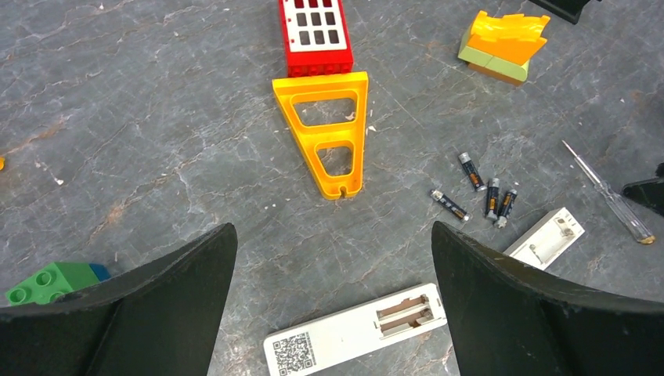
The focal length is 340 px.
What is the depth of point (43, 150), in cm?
29.5
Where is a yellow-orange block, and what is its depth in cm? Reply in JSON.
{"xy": [506, 37], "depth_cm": 33.2}
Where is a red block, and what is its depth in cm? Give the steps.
Pixel: (314, 30)
Opposite edges: (284, 39), (347, 32)
Apparent span = √((347 − 284)² + (39 − 32)²) = 63 px
Real span ≈ 6.2 cm
Depth = focal length × real span ÷ apparent span = 340 × 6.2 ÷ 63 = 33.5 cm
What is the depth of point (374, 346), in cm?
26.6
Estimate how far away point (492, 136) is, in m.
0.360
